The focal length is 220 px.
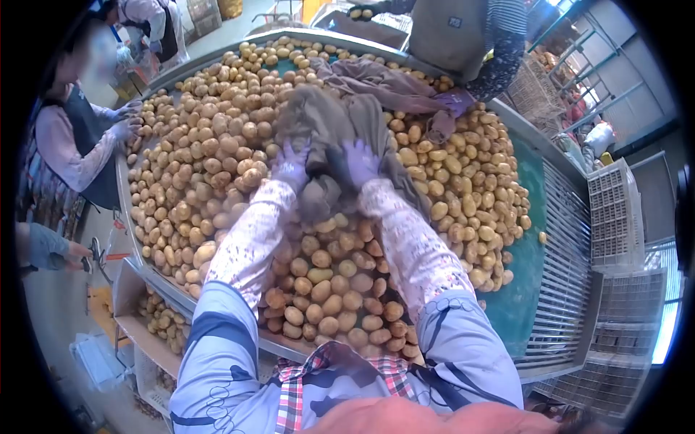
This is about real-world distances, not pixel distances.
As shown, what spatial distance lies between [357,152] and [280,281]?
0.34 metres

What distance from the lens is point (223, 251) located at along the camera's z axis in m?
0.27

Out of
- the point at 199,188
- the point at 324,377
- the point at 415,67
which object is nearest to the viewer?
the point at 324,377

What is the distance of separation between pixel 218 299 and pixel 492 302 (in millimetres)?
703

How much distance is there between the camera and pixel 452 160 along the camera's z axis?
1.791 ft

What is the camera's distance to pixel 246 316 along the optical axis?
0.22m

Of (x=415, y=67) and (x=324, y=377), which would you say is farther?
(x=415, y=67)

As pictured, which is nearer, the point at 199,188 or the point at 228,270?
the point at 228,270

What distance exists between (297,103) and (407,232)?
0.42 meters

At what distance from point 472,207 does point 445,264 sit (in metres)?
0.30

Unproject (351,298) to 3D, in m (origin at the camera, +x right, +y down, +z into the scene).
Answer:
(-0.006, 0.169, 0.468)

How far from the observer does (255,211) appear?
340 millimetres

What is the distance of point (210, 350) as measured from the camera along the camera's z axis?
16.0 centimetres

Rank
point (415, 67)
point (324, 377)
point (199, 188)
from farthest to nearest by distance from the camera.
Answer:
1. point (415, 67)
2. point (199, 188)
3. point (324, 377)

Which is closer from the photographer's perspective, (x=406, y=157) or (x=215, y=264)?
(x=215, y=264)

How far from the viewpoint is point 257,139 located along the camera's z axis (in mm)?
531

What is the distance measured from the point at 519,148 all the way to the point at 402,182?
0.59 metres

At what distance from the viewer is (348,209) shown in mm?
500

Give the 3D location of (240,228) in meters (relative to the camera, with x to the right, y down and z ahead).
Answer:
(-0.176, 0.011, 0.310)

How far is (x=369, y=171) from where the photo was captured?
457mm

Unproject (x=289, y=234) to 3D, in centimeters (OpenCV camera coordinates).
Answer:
(-15.0, 3.0, 49.9)

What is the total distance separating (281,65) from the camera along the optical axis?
2.134 ft

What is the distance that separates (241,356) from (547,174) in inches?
44.82
